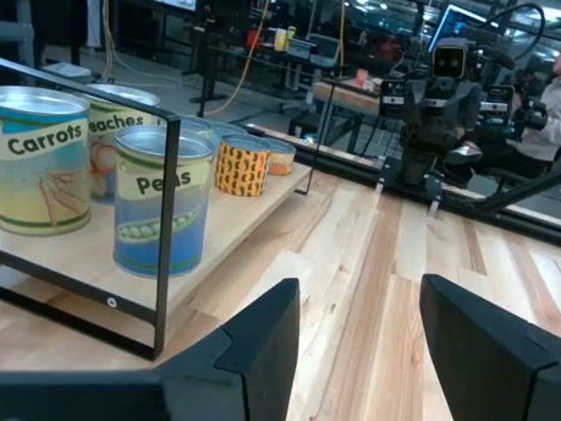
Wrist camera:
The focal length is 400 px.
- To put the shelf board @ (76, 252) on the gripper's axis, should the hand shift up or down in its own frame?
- Down
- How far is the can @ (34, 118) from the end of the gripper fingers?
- Approx. 28.4 cm
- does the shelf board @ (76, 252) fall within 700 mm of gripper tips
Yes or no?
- Yes
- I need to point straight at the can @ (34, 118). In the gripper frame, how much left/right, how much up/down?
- 21.2 cm left / 3.2 cm up
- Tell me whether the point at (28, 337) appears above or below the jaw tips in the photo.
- Below
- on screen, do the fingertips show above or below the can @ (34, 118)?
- Below
